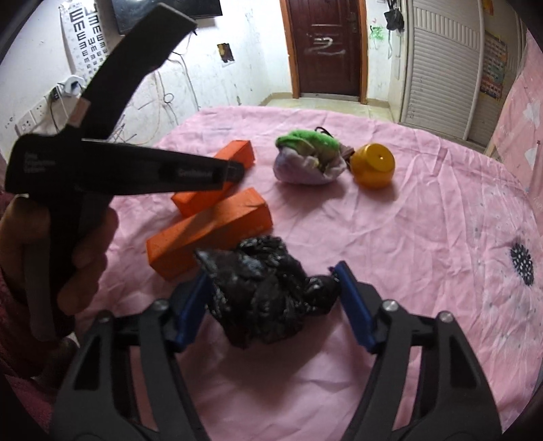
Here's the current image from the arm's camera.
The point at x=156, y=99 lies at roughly 36.2 in from the camera.
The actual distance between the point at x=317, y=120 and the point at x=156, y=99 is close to 44.2 in.
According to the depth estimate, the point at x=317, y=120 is 9.9 in from the camera.
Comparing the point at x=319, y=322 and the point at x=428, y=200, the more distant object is the point at x=428, y=200.
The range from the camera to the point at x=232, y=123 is 11.1 in.
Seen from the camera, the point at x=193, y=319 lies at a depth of 3.0 in.
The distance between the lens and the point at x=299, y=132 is 6.4 in.
